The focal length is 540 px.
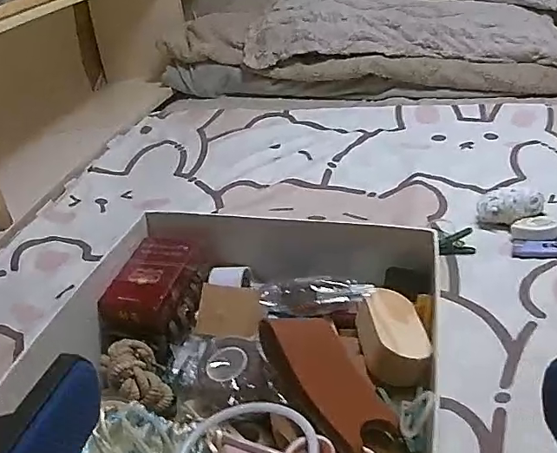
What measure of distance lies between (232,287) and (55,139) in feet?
2.311

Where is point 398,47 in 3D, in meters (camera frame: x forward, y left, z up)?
(0.985, -0.232, 0.350)

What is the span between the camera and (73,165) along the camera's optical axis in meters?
0.822

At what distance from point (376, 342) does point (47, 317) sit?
0.362 meters

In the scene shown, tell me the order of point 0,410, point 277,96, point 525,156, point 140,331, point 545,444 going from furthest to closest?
point 277,96
point 525,156
point 140,331
point 545,444
point 0,410

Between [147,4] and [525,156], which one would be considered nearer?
[525,156]

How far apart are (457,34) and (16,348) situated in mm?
938

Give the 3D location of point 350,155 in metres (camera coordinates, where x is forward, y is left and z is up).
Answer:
(0.809, -0.109, 0.108)

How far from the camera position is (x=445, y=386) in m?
0.410

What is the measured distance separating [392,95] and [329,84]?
12.9 centimetres

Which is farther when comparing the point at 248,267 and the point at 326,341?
the point at 248,267

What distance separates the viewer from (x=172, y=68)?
111.6cm

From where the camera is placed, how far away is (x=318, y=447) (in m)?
0.268

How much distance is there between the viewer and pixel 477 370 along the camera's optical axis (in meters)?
0.418

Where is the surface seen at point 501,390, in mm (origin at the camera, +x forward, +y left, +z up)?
(393, -179, -135)

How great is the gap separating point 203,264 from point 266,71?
26.05 inches

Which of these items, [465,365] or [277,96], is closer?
[465,365]

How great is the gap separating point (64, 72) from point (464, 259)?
3.252ft

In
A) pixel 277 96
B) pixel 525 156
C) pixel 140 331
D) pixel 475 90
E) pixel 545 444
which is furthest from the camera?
pixel 277 96

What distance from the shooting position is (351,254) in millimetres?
445

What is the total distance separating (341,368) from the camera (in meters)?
0.322

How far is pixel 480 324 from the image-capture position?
0.467 metres

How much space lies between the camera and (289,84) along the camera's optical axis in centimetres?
105.9
